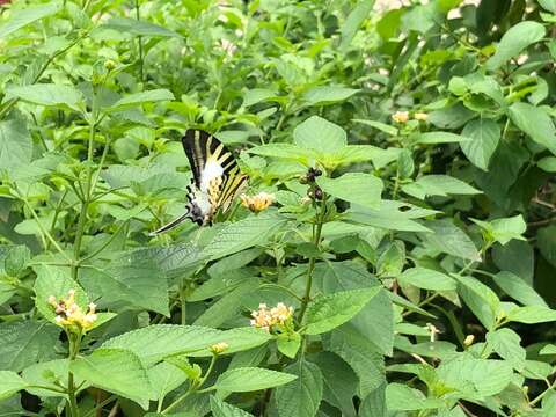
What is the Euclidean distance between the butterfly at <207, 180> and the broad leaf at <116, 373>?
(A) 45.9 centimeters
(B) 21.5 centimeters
(B)
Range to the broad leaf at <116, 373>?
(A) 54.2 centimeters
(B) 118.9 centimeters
(A)
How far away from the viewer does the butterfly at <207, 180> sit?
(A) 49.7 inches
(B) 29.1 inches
(B)
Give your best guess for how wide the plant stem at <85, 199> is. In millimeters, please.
4 millimeters.
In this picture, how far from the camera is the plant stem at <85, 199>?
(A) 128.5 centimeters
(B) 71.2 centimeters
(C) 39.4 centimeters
(B)
